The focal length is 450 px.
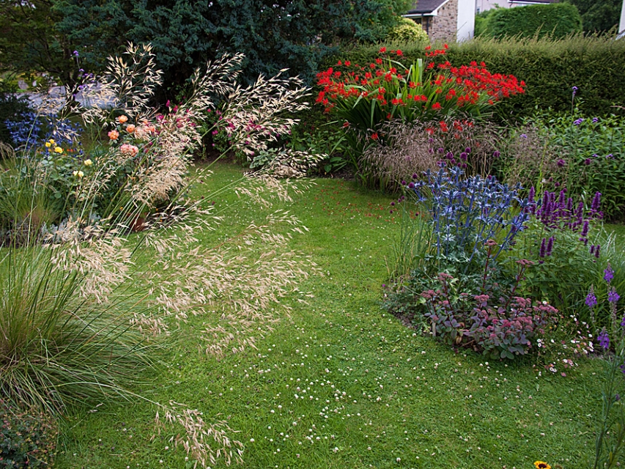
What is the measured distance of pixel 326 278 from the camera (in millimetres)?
4094

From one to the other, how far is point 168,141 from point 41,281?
110cm

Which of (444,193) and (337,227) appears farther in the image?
(337,227)

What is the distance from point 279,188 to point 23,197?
3.53 m

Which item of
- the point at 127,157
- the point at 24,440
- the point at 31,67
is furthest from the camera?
the point at 31,67

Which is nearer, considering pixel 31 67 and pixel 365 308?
pixel 365 308

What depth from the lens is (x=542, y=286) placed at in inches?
127

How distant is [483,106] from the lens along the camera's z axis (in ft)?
22.1

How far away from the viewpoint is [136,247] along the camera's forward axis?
238cm

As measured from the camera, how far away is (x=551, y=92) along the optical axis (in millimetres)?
7884

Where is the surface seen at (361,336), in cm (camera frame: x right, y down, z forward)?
(35, 73, 323)

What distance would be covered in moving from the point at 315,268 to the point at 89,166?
90.5 inches

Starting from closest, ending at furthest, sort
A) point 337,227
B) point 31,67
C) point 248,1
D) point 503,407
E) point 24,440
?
point 24,440
point 503,407
point 337,227
point 248,1
point 31,67

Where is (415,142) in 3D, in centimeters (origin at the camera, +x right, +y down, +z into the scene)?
(132, -119, 583)

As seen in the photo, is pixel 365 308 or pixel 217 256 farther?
pixel 365 308

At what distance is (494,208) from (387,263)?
1.27 meters

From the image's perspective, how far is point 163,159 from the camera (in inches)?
115

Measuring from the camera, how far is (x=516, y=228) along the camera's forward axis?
3.15 metres

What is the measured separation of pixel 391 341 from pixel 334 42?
26.9ft

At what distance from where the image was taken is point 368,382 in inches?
109

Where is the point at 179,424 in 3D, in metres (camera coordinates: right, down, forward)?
(-0.72, 1.03, 2.44)

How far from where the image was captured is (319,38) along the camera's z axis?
32.2 feet

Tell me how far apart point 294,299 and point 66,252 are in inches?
76.2
